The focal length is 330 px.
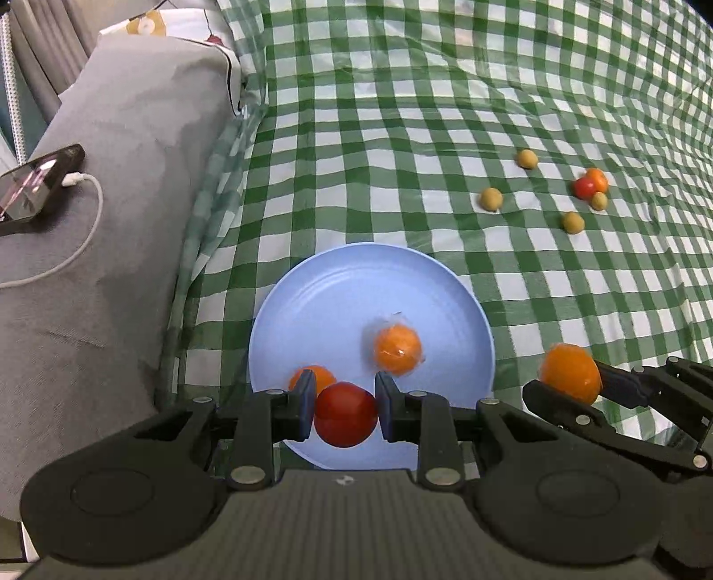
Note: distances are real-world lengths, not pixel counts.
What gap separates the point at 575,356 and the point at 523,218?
24.7cm

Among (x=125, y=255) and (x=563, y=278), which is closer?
(x=125, y=255)

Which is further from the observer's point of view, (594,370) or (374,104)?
(374,104)

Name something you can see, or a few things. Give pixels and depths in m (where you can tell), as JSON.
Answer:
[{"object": "grey cushion", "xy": [134, 188], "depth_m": 0.222}, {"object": "large orange", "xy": [571, 373], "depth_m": 0.142}, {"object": "phone", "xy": [40, 183]}, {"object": "light blue plate", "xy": [357, 286], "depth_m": 0.297}, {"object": "red tomato", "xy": [346, 414]}]

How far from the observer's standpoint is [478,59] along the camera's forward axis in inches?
16.64

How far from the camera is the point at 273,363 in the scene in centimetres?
26.0

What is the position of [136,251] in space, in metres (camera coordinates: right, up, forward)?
(-0.168, 0.036, 0.223)

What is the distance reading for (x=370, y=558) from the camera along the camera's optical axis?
0.038 metres

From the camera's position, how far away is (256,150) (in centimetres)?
39.7

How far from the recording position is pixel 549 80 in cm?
42.7

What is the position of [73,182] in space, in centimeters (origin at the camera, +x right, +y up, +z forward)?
(-19.6, 8.2, 16.5)

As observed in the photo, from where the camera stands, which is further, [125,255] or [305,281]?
[305,281]

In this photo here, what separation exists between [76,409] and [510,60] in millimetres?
721

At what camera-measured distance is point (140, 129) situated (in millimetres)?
233

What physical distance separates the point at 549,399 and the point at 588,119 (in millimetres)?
575

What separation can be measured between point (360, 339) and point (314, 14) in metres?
0.483

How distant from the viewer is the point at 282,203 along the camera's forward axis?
0.345 metres

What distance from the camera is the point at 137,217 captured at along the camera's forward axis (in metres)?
0.225
